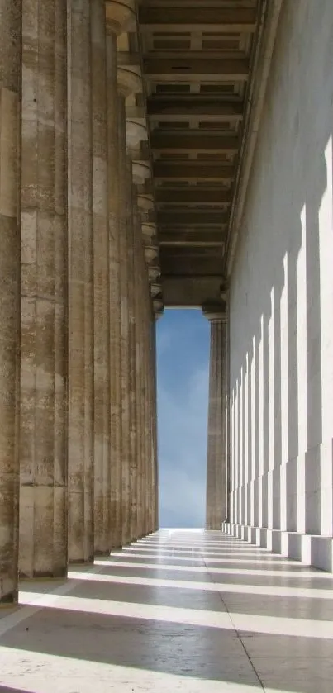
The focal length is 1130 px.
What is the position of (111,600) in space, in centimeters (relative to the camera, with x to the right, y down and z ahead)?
(-59, 269, 1192)

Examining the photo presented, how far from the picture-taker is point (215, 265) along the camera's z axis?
65.2 m

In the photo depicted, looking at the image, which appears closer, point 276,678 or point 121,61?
point 276,678

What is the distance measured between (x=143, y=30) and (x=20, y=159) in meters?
27.0

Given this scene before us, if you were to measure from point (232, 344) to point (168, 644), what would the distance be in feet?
171

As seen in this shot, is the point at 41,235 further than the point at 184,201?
No

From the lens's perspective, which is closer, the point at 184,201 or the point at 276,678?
the point at 276,678

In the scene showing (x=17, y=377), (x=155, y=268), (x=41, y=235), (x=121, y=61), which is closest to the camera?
(x=17, y=377)

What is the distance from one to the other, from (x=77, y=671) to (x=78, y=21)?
21519 mm

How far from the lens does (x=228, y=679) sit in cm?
632

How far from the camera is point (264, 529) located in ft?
107

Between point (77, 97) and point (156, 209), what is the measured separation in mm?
30811

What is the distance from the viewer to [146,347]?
54.3m

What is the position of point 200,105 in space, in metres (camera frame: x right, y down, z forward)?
(1.34, -9.52, 44.50)

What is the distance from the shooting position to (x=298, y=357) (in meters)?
26.3

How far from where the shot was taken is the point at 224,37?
39594mm

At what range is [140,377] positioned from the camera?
49.6 meters

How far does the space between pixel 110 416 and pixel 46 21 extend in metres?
12.7

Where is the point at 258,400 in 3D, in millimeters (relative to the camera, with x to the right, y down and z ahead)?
(3283, 1922, 40375)

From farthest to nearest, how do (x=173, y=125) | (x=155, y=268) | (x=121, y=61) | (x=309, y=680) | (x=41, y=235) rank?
(x=155, y=268) → (x=173, y=125) → (x=121, y=61) → (x=41, y=235) → (x=309, y=680)

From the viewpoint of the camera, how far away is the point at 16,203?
39.5 feet

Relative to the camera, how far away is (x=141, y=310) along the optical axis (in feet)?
165

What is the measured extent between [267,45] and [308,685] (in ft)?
101
